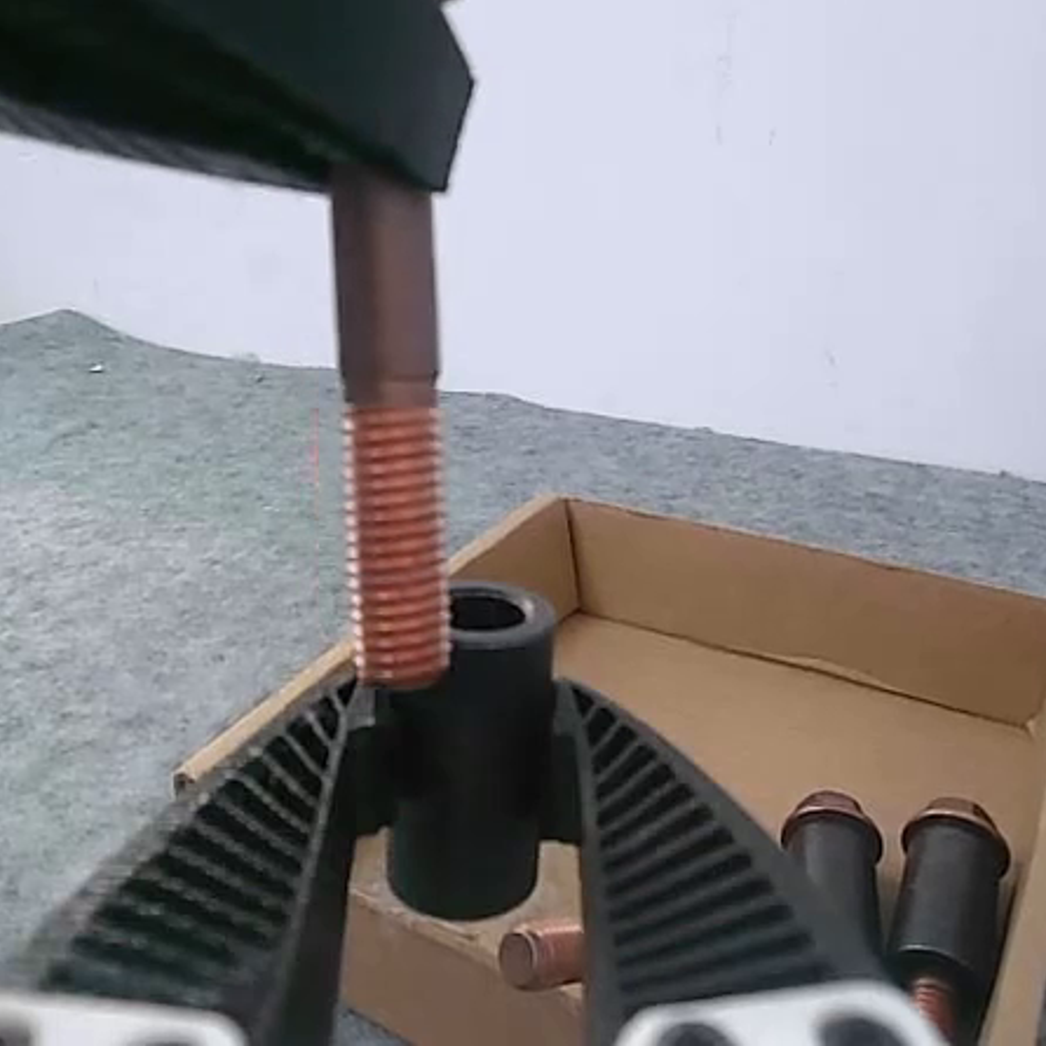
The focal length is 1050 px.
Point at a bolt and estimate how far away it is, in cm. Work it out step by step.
Pixel: (390, 486)
Edges: (379, 175), (405, 688)
Span in pixels = √((405 − 379)² + (688 − 175)²) = 514 px
Physical span ≈ 4.7 cm
Distance = focal length × physical span ÷ span in pixels = 1050 × 4.7 ÷ 514 = 9.6 cm
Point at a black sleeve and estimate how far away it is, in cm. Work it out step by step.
Pixel: (467, 800)
Edges: (461, 920), (467, 583)
Span in pixels = √((467 − 461)² + (920 − 583)²) = 337 px
Physical span ≈ 3.6 cm
Distance = focal length × physical span ÷ span in pixels = 1050 × 3.6 ÷ 337 = 11.2 cm
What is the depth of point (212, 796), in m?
0.093
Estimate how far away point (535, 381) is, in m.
0.494
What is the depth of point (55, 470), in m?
0.471
